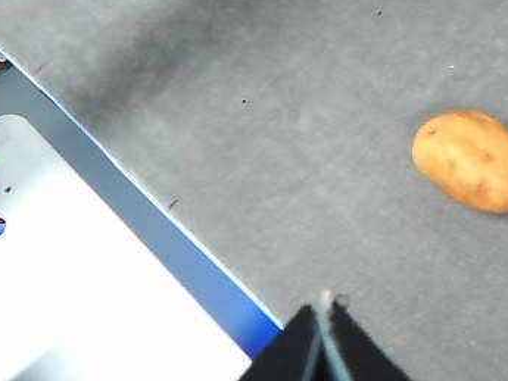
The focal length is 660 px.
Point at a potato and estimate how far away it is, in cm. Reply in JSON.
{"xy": [470, 153], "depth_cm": 45.1}
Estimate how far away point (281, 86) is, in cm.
57.5
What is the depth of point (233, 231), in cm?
52.0
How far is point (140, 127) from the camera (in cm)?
58.5
